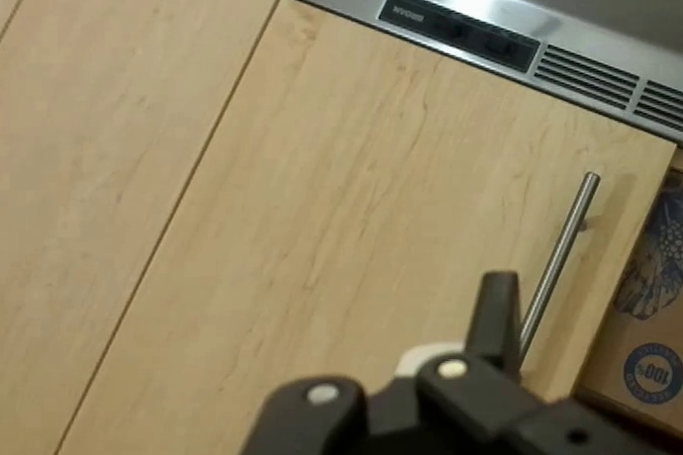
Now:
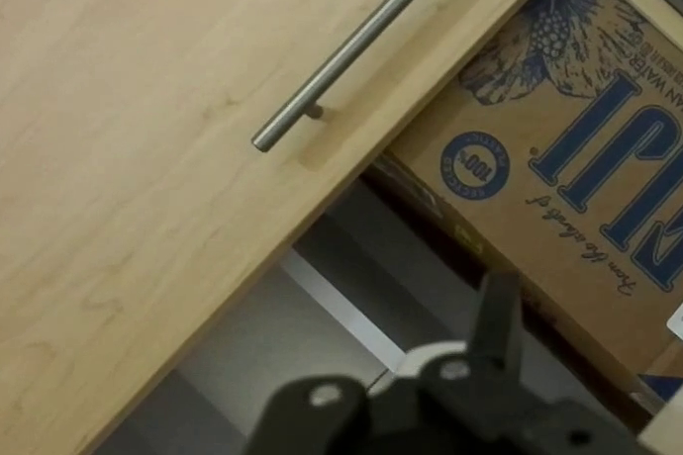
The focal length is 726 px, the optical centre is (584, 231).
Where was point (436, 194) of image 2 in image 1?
[632, 408]
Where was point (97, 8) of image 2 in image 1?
[332, 353]
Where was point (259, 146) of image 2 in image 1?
hidden
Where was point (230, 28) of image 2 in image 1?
[431, 334]
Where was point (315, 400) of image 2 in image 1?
on the gripper
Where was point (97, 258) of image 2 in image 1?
out of view
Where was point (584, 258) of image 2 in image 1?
out of view
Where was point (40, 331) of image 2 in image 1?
out of view
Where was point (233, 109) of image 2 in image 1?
hidden
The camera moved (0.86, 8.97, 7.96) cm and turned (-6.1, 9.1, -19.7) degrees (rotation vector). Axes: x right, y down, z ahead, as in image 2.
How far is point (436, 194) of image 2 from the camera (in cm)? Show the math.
Match in image 1: (632, 408)
Lens distortion: small
Without the rotation = (632, 408) rotated by (6.1, -9.1, 19.7) degrees = (470, 316)
Disparity in y = 316 - 194 = 122 px
Pixels from centre = 316 - 231 = 85 px
Depth = (focal length × move down - pixels from centre × move ahead) / disparity = (726 × 8.97 - 85 × 7.96) / 122 = (6512.22 - 676.6) / 122 = 5835.62 / 122 = 47.8 cm
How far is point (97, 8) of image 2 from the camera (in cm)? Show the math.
Match in image 1: (332, 353)
Lens distortion: small
Without the rotation = (332, 353) rotated by (6.1, -9.1, 19.7) degrees = (183, 164)
Disparity in y = 164 - 8 = 156 px
Pixels from centre = 164 - 231 = -67 px
Depth = (focal length × move down - pixels from centre × move ahead) / disparity = (726 × 8.97 - (-67) × 7.96) / 156 = (6512.22 - (-533.32)) / 156 = 7045.54 / 156 = 45.2 cm
